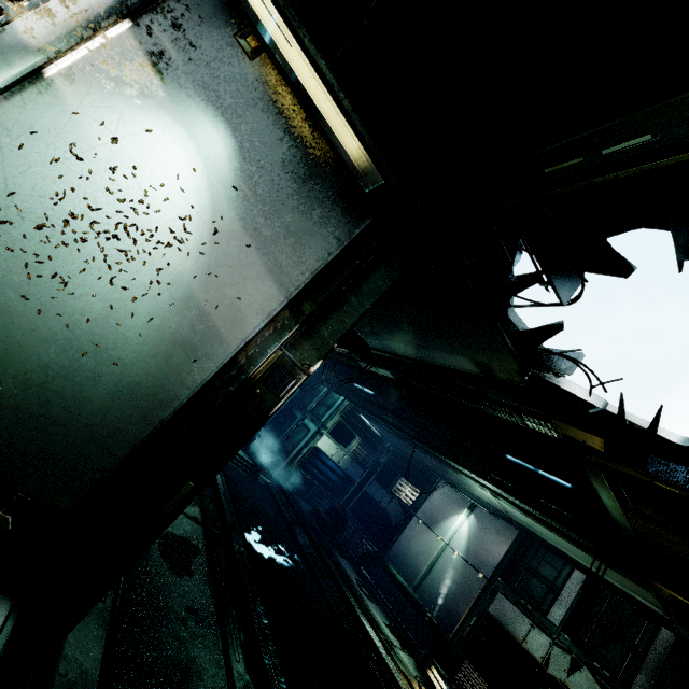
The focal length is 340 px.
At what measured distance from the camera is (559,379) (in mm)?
3699

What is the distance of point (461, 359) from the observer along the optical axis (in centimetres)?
456

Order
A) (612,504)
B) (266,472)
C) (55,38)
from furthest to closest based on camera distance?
(266,472) > (612,504) > (55,38)

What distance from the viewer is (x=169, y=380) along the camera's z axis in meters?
2.03

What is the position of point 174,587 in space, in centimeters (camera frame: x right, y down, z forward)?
(-203, 291, 413)

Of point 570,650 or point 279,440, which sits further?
point 279,440

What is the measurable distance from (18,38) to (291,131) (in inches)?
50.8

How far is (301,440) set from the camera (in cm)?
1495

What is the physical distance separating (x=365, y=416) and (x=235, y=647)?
11.1 metres

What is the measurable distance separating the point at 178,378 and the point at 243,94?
1718 mm

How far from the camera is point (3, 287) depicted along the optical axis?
1657 millimetres

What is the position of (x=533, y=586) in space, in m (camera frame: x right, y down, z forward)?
(5.11, 6.53, 9.31)

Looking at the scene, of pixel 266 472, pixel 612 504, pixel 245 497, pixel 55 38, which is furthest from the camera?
pixel 266 472

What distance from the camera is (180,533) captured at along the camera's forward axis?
521cm

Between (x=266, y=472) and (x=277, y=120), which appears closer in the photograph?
(x=277, y=120)

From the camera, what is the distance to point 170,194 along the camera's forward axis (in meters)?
1.92

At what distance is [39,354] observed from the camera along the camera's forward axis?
1.75 metres

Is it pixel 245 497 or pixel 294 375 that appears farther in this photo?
pixel 245 497

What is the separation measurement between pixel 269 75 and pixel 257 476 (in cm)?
1304

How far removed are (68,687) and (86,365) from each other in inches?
94.2

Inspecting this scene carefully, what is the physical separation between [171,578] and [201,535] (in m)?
1.48

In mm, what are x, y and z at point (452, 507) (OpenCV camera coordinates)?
(3864, 5826, 12305)

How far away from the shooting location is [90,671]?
2590 millimetres
